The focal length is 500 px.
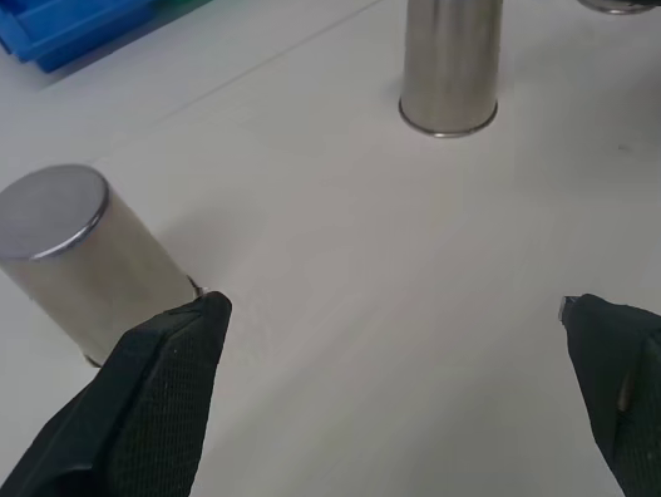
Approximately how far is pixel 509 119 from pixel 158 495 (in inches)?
11.73

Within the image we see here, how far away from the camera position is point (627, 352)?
0.07 metres

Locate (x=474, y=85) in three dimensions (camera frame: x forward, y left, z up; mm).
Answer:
(292, -86, 96)

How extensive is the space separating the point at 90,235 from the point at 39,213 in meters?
0.02

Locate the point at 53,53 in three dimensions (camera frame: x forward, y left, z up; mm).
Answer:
(400, 217, 153)

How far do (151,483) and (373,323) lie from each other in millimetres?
172

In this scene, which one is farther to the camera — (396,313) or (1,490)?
(396,313)

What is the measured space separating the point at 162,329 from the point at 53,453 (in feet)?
0.08

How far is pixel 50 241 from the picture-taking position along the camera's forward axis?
0.18 meters

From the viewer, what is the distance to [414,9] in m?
0.26

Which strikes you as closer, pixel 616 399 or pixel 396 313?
pixel 616 399

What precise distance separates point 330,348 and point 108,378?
16.5 centimetres

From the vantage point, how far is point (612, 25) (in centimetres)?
34.5

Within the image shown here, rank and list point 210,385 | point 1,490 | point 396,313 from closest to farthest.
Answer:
point 1,490, point 210,385, point 396,313

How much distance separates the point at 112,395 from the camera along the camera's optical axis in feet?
0.21

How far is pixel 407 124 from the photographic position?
318mm

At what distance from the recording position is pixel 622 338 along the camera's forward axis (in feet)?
0.25

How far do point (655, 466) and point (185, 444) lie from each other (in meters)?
0.07

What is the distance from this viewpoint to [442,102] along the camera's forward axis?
0.984 feet

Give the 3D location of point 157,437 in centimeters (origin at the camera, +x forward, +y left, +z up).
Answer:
(6.7, 2.4, -2.6)

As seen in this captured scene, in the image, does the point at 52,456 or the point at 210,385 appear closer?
the point at 52,456

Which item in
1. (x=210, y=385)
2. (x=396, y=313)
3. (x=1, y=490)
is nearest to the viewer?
(x=1, y=490)

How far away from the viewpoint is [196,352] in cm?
8.4
